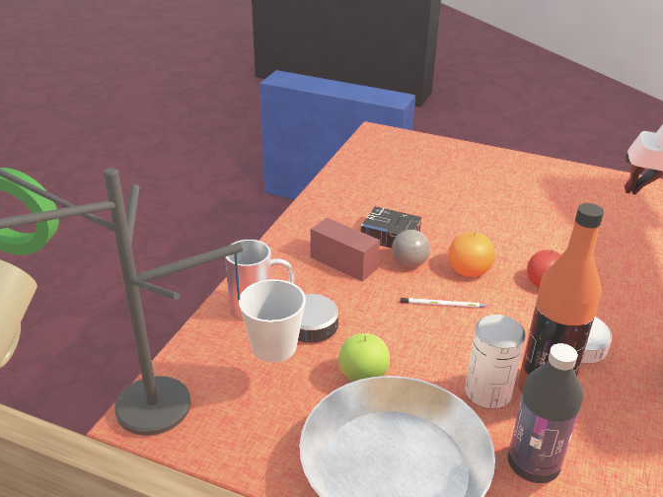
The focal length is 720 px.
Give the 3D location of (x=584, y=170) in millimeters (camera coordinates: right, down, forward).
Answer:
(549, -170, 1570)

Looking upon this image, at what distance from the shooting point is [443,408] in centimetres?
97.0

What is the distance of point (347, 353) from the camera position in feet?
3.314

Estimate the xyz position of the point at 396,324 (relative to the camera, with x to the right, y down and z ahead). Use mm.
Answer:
(102, 121, 1146)

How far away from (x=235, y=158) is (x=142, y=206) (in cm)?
46.8

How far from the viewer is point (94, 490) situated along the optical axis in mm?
418

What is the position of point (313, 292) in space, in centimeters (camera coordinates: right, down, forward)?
(-3.0, 7.3, 121.0)

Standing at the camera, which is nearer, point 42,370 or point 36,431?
point 36,431

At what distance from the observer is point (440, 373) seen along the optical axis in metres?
1.060

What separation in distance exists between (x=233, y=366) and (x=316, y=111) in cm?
146.3

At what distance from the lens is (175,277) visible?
224.0cm

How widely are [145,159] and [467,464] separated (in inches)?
87.65

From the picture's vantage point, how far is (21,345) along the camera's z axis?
198.2 cm

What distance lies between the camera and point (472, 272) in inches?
48.01

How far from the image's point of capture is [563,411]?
830 mm

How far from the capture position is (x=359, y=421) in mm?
978

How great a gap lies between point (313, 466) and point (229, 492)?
0.514m

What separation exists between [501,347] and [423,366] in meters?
0.167

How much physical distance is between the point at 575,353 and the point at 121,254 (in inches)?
20.94
